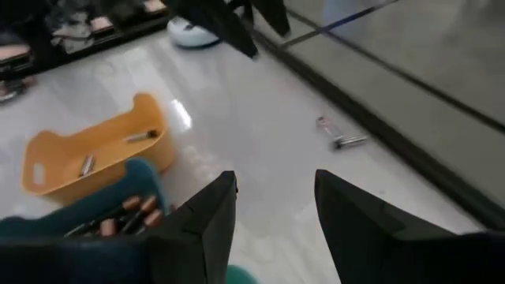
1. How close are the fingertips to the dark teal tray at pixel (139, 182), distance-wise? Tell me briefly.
8.7in in a straight line.
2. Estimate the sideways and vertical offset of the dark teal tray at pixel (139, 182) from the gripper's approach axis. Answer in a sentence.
Shift 5.3in to the left and 3.4in down.
